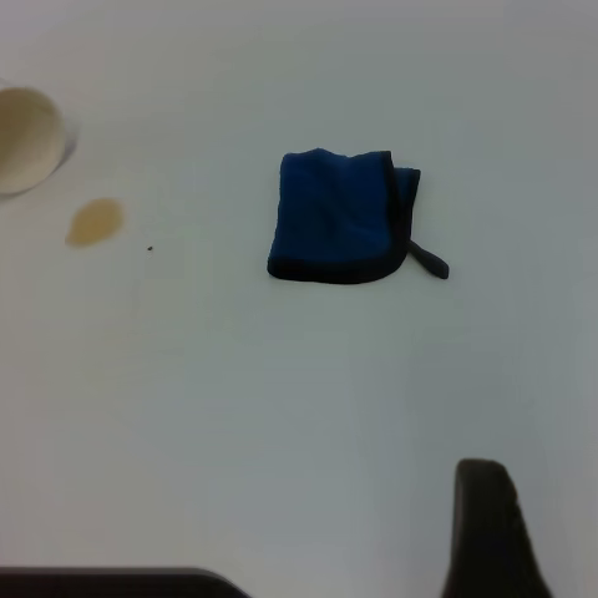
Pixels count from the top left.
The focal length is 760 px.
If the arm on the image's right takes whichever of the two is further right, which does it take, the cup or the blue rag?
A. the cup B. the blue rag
B

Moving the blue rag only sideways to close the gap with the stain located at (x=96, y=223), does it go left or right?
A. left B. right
A

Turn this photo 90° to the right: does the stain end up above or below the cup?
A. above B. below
B

